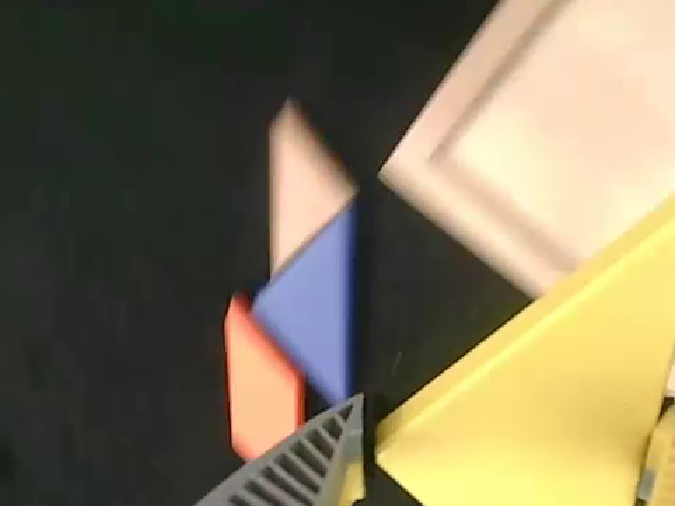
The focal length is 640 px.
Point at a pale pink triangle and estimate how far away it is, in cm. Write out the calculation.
Location: (304, 170)
Edges: (271, 187), (353, 185)
Span in pixels = √((353 − 271)² + (187 − 185)²) = 82 px
True span ≈ 2.7 cm
Depth = focal length × true span / span in pixels = 640 × 2.7 / 82 = 21.1 cm
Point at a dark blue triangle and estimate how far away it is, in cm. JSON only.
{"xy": [317, 310], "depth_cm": 20.9}
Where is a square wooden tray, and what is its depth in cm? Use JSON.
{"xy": [457, 185], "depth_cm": 19.3}
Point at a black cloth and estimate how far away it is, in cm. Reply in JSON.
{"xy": [100, 156], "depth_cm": 22.0}
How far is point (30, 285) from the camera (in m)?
0.24
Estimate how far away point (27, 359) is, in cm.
25.3
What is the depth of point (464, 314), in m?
0.21
